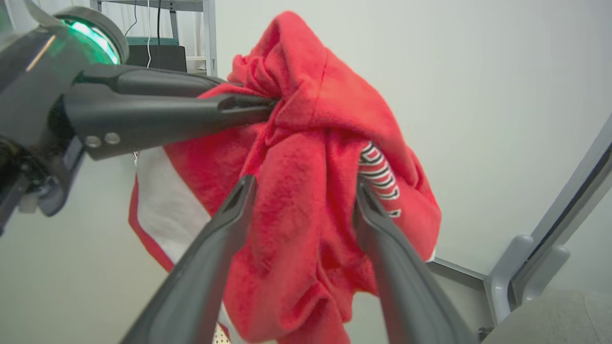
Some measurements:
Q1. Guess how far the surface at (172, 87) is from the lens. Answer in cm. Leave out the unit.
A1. 10.3

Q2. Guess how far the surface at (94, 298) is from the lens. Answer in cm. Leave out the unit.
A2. 54.6

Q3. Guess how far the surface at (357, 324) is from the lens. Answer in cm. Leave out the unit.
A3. 56.4

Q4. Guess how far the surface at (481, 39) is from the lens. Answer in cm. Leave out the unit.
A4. 44.7

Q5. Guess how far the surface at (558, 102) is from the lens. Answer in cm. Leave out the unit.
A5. 42.9

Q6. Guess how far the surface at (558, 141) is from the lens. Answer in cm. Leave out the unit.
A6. 45.2

